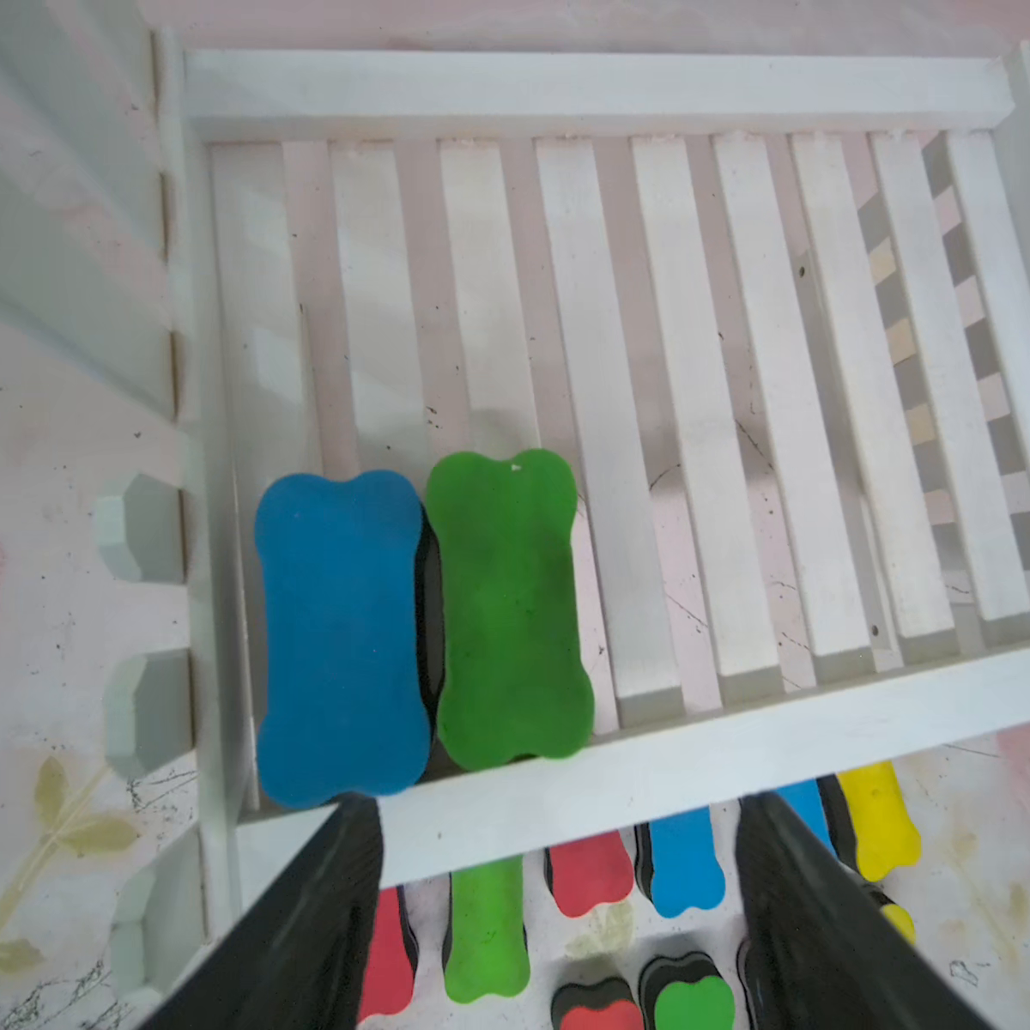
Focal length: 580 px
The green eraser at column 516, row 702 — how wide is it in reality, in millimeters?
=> About 32 millimeters.
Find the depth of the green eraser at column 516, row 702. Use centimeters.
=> About 13.8 centimeters.
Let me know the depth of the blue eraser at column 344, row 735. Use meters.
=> About 0.131 meters.
